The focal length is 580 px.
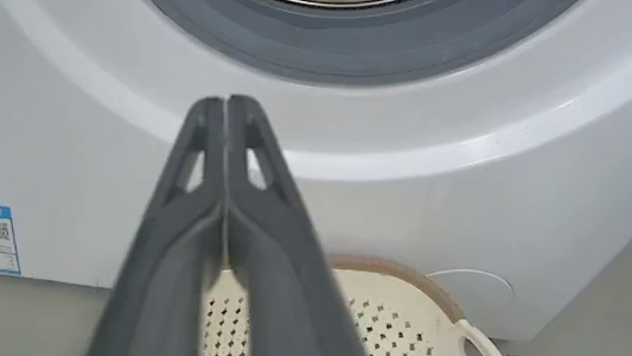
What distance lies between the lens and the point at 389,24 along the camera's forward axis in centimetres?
43.7

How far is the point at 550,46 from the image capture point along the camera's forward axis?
0.406 m

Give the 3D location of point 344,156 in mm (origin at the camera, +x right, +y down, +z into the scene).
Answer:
(19, -17, 467)

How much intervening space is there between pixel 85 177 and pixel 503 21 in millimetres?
334

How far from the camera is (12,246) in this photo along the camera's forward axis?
1.714 feet

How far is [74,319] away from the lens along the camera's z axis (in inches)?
22.81

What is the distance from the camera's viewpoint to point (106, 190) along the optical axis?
0.468m

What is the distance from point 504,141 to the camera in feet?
1.486

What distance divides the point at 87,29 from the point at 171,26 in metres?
0.059

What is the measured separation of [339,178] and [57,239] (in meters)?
0.263

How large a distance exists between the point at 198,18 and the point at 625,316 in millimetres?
649

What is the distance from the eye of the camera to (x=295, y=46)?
398 millimetres

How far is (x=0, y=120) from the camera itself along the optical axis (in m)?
0.405

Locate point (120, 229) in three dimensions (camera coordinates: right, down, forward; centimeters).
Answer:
(-17.5, 4.7, 50.5)

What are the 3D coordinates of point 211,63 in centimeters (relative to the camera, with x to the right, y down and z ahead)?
(-7.7, -8.1, 40.2)

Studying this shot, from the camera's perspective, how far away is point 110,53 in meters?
0.390
